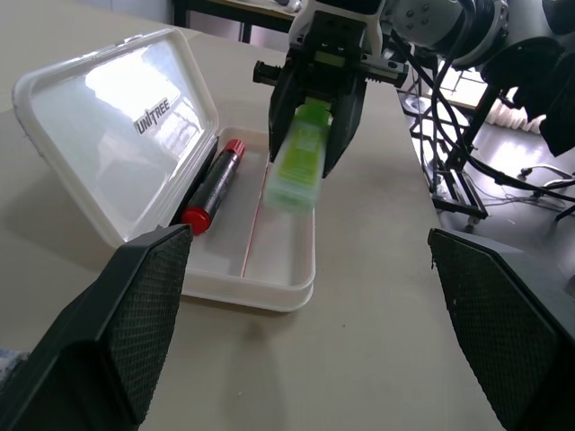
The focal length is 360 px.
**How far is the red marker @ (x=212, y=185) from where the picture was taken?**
about 240 mm

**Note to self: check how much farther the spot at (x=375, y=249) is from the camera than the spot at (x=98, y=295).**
about 166 mm

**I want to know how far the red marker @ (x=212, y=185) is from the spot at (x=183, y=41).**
about 137 mm

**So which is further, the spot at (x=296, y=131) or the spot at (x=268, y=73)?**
the spot at (x=268, y=73)

